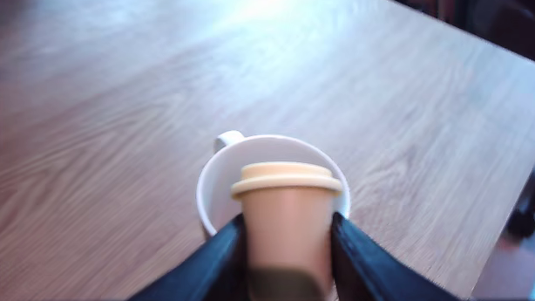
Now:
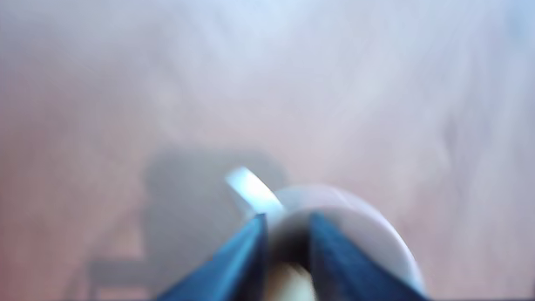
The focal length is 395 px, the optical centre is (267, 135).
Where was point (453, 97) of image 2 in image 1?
[410, 137]
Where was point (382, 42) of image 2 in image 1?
[356, 94]
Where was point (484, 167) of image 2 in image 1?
[432, 189]
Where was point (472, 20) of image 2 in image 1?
[431, 88]
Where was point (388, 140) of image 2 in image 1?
[352, 160]
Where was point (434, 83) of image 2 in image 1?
[395, 126]
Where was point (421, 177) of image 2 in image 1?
[377, 190]
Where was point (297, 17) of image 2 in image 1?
[290, 70]
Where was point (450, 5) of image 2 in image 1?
[413, 77]
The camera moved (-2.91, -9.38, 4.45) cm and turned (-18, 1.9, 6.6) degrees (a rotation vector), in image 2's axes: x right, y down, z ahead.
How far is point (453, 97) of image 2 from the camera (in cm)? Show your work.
Match in image 1: (410, 137)
Lens distortion: small
With the camera's turn undone = (410, 137) rotated by (18, -1.9, -6.6) degrees = (395, -7)
Disparity in y = -7 − 97 = -104 px
Pixels from centre = -7 − 135 = -142 px
Depth = (focal length × move down − pixels from centre × move ahead) ÷ disparity = (395 × (-9.38) − (-142) × 4.45) ÷ (-104) = (-3705.1 − (-631.9)) ÷ (-104) = -3073.2 ÷ (-104) = 29.5 cm
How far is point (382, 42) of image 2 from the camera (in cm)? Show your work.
Match in image 1: (356, 94)
Lens distortion: small
With the camera's turn undone = (356, 94) rotated by (18, -1.9, -6.6) degrees = (336, -50)
Disparity in y = -50 − 42 = -92 px
Pixels from centre = -50 − 135 = -185 px
Depth = (focal length × move down − pixels from centre × move ahead) ÷ disparity = (395 × (-9.38) − (-185) × 4.45) ÷ (-92) = (-3705.1 − (-823.25)) ÷ (-92) = -2881.85 ÷ (-92) = 31.3 cm
